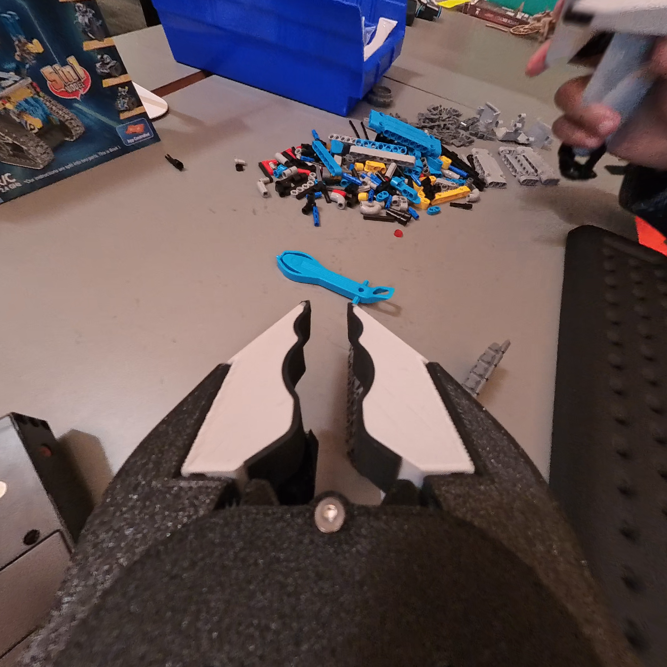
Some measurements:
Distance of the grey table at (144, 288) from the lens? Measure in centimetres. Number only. 20.7
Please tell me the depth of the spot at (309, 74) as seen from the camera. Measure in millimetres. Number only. 349
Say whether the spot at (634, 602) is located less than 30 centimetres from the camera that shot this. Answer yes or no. Yes.
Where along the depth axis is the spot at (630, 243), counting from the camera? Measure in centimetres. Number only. 27.6
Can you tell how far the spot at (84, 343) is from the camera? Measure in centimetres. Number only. 18.1
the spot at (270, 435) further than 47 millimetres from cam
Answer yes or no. Yes.
